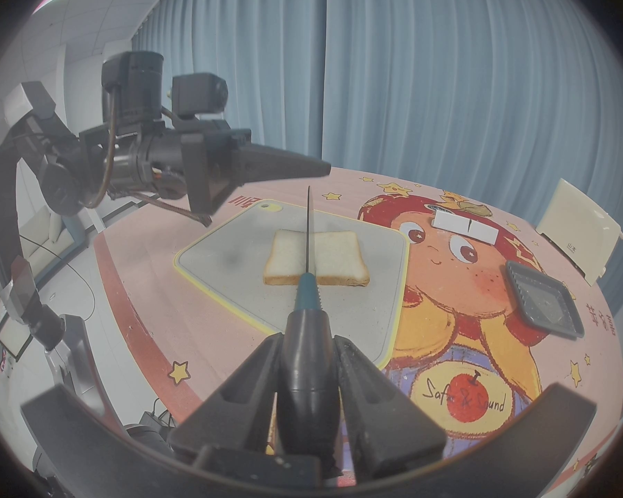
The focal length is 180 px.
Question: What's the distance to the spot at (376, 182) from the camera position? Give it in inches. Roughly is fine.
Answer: Roughly 16 inches from the viewpoint.

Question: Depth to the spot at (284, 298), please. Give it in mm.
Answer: I'd say 155 millimetres.

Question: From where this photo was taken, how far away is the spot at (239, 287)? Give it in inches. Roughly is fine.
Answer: I'd say 6 inches.

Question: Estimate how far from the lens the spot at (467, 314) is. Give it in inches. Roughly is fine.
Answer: The camera is 5 inches from the spot at (467, 314).

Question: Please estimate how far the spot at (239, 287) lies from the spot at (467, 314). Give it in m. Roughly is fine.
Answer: Roughly 0.23 metres in a straight line.

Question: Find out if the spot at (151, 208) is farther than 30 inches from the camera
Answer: no

